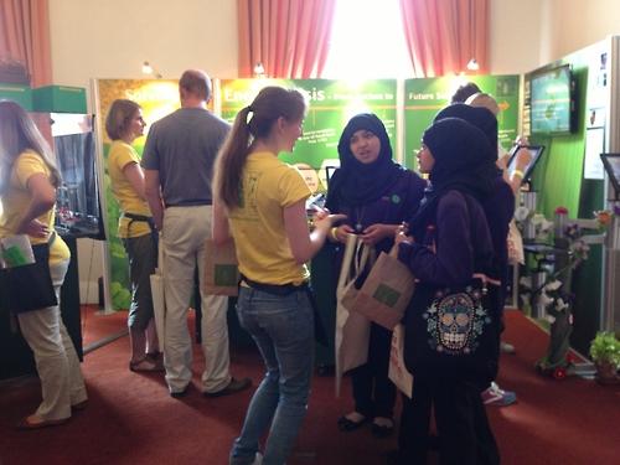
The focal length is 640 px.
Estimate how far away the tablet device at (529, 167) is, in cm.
367.8
